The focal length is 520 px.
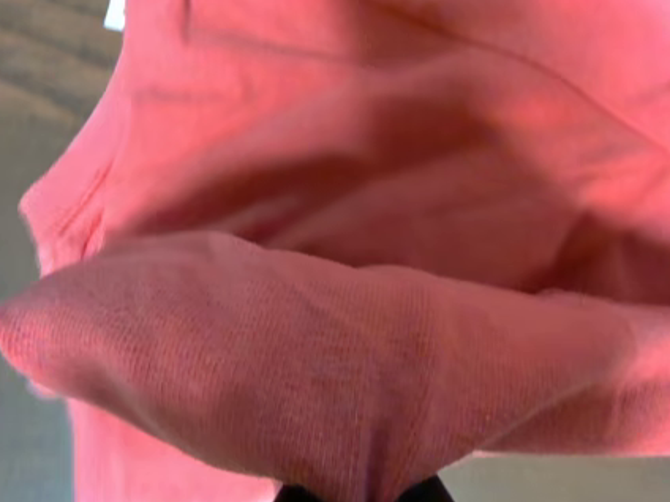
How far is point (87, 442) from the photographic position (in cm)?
17.1

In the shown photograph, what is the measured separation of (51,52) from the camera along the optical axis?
7.15 inches

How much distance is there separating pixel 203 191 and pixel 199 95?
34mm

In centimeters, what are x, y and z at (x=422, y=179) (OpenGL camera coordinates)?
(3.2, 2.6, -18.3)

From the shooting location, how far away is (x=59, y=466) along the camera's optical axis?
0.170 meters

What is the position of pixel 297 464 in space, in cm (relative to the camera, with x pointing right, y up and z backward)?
(-0.6, -3.4, -8.1)

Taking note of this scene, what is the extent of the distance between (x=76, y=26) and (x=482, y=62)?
14.4 centimetres

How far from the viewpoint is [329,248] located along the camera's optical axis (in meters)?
0.177

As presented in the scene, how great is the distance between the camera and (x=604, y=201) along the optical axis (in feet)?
0.607

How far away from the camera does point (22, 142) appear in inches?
7.02

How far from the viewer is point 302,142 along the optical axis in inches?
7.13

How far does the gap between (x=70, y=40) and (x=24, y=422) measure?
13.0cm

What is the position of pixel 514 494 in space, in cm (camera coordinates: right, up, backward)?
(6.5, -8.9, -18.0)

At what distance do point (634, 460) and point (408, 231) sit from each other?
12.2 centimetres

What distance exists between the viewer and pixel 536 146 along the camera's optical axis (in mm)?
186

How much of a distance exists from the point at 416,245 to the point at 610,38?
0.110 m

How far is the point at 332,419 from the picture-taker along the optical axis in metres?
0.090

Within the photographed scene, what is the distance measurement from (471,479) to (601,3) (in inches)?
7.26
